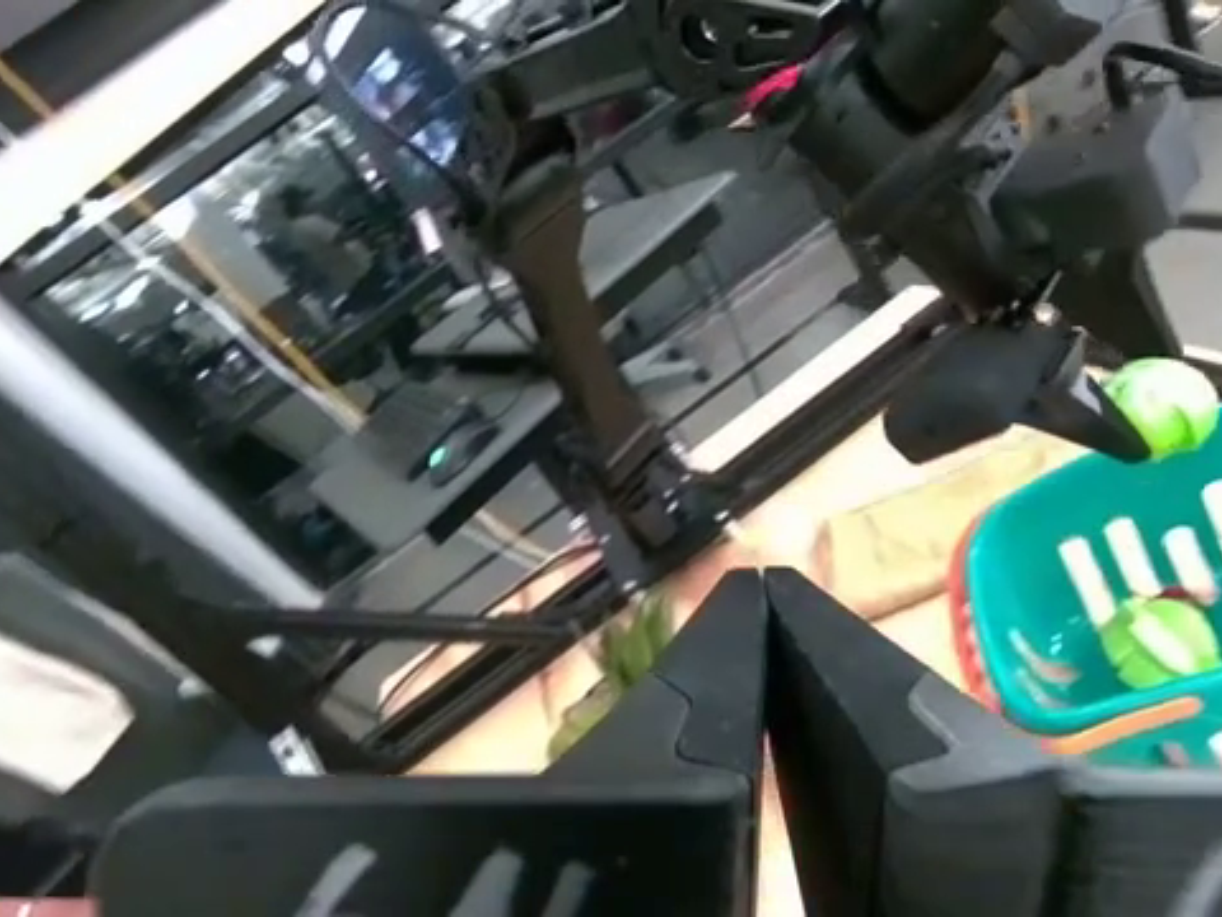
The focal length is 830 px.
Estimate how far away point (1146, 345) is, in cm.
37.2
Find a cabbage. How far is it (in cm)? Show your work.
Position in the image: (1164, 401)
Opposite edges: (1140, 359), (1198, 446)
Size in the image = √((1198 − 1140)² + (446 − 359)²) = 105 px
Real size ≈ 4.7 cm
Depth = focal length × real size ÷ size in the image = 830 × 4.7 ÷ 105 = 37.2 cm
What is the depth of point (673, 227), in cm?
130.9
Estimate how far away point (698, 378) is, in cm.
349.0
